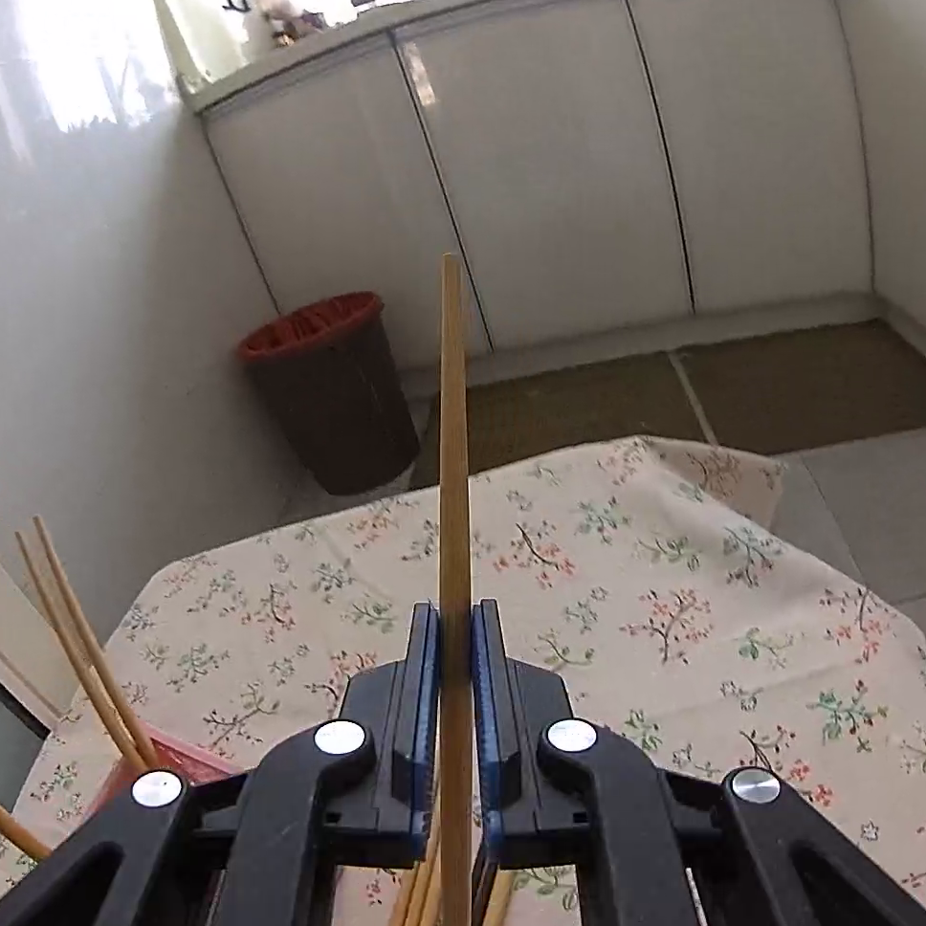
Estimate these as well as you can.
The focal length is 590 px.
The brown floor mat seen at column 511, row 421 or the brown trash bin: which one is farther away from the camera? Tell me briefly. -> The brown floor mat.
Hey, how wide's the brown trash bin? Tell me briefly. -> About 22.3 cm.
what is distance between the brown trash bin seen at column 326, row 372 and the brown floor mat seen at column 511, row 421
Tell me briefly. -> Somewhere around 35.7 cm.
